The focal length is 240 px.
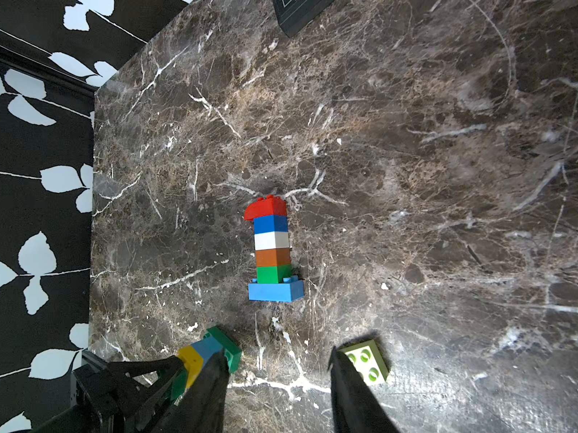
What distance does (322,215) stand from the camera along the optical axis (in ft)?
0.968

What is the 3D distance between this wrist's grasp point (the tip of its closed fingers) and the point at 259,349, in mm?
268

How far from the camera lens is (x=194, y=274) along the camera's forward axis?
41.5 centimetres

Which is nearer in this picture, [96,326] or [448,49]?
[448,49]

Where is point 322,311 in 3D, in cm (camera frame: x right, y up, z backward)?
(3.9, -10.5, -28.7)

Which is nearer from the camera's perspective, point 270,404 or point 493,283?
point 493,283

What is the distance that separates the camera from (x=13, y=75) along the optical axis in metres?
0.594

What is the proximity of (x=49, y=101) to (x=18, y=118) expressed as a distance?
3.46 inches

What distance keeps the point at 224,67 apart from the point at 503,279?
444 millimetres

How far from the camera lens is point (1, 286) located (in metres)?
0.543

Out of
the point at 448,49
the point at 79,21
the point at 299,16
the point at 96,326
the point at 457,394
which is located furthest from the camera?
the point at 96,326

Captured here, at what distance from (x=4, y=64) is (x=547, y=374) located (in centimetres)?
110.1

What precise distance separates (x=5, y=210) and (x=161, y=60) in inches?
20.72

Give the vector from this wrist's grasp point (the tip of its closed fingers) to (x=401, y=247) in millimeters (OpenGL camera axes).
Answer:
(117, 24, -155)

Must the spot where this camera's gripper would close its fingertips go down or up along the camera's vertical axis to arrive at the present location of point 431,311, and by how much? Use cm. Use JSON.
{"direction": "down", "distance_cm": 2.9}

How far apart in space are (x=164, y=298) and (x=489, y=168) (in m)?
0.515

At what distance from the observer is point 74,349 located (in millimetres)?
647

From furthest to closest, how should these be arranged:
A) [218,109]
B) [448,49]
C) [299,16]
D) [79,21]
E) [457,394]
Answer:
[79,21]
[218,109]
[299,16]
[448,49]
[457,394]

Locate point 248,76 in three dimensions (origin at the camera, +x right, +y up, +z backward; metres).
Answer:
(-0.063, 0.200, -0.374)

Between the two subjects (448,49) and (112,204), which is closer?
(448,49)

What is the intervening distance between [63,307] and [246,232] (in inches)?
26.14

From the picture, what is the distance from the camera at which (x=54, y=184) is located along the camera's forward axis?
0.642m

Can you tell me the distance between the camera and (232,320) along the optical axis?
36.1cm

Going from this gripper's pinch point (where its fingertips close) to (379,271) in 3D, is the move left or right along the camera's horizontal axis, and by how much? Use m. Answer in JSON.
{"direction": "right", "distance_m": 0.098}

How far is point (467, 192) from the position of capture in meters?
0.224

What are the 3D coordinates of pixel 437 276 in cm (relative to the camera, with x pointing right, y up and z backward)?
(13.6, -5.2, -23.2)

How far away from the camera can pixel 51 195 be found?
636 mm
